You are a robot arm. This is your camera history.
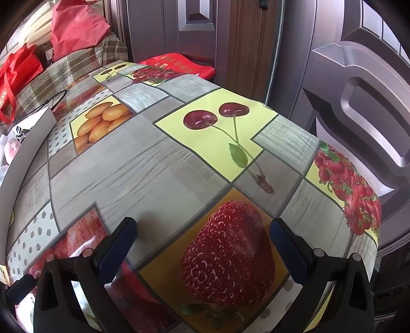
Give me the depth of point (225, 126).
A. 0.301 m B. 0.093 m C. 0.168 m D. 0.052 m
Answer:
C.
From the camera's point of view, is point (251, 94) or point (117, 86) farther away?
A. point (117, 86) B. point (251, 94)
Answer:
B.
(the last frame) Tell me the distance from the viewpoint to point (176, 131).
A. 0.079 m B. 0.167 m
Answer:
B.
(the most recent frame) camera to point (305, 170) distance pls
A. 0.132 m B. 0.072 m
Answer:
A.
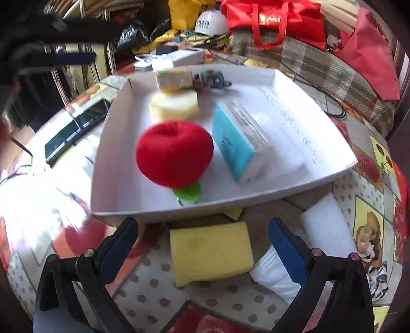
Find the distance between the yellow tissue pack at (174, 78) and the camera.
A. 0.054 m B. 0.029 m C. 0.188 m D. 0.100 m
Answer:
C.
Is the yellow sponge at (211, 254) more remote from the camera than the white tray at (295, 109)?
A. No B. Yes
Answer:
A.
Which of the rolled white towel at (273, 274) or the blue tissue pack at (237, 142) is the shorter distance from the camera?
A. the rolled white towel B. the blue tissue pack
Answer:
A.
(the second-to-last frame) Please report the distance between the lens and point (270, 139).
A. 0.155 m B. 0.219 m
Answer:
A.
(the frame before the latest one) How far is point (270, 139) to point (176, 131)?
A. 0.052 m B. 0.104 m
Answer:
B.
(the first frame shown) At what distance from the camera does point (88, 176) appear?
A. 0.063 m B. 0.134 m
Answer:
B.
